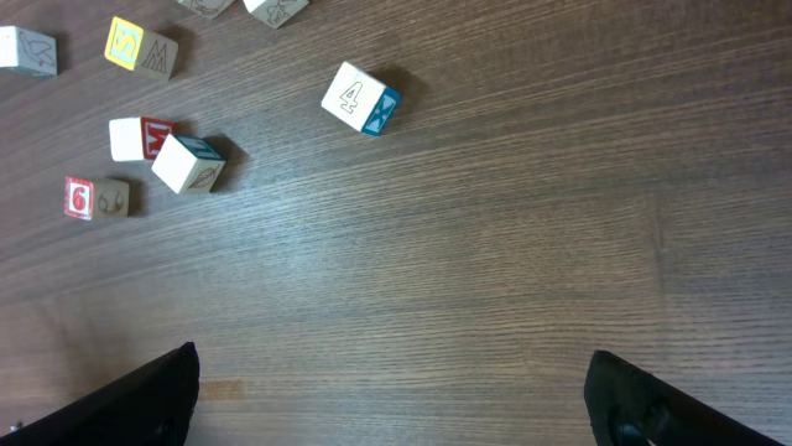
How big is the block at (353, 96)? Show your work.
True size ≈ 4.0 cm
Opposite edges: (332, 83), (389, 118)
Size in the image = √((389 − 332)² + (118 − 83)²) = 67 px
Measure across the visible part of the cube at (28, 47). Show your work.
True size ≈ 3.3 cm
Opposite edges: (28, 30), (28, 73)
Size in the image = 73 − 30 = 43 px
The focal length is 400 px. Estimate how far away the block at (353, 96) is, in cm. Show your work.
Depth = focal length × true size ÷ size in the image = 400 × 4.0 ÷ 67 = 23.9 cm
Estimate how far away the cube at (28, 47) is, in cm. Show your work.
Depth = focal length × true size ÷ size in the image = 400 × 3.3 ÷ 43 = 30.7 cm
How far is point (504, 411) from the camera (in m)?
0.249
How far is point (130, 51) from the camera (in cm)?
27.6
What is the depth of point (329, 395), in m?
0.286
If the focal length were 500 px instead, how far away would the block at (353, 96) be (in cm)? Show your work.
Depth = focal length × true size ÷ size in the image = 500 × 4.0 ÷ 67 = 29.9 cm
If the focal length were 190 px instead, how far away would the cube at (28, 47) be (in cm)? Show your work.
Depth = focal length × true size ÷ size in the image = 190 × 3.3 ÷ 43 = 14.6 cm
